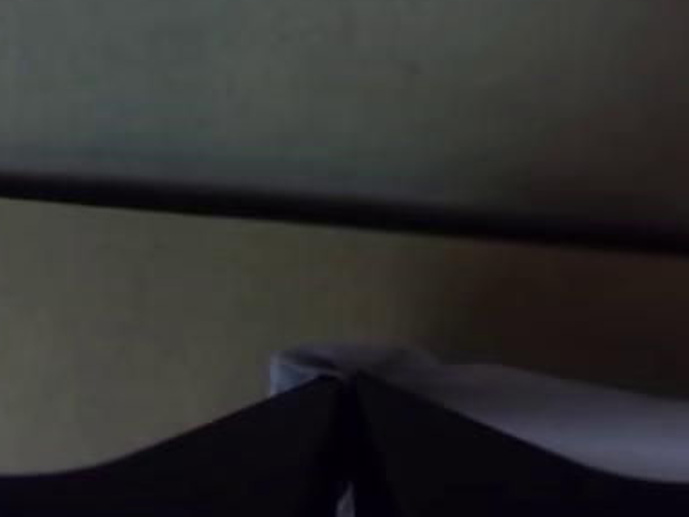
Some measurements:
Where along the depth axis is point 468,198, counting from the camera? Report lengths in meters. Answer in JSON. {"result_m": 0.207}
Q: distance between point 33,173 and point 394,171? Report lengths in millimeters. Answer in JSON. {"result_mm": 139}
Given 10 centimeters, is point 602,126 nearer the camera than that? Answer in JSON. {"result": false}
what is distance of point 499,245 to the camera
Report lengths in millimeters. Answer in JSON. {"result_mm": 193}
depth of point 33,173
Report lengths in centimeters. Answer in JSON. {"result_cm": 22.2}
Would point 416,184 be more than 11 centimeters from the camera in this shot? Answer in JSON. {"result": true}
